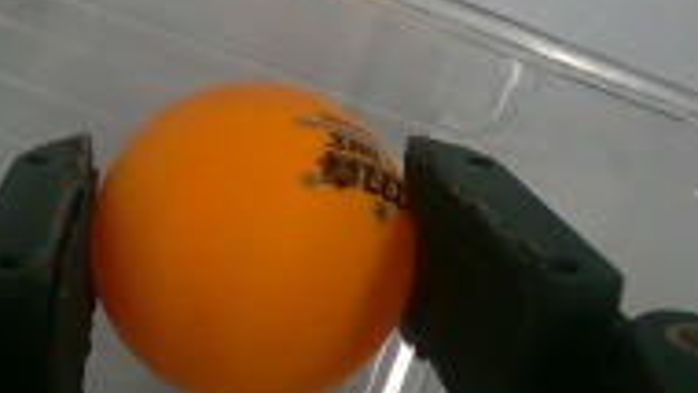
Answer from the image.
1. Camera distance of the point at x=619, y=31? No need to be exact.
17 cm.
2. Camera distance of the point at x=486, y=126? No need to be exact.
16 cm.
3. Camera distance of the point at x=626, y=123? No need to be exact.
17 cm.
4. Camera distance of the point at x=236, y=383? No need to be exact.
8 cm.
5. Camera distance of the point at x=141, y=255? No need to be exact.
8 cm.
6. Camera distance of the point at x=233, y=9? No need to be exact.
15 cm.
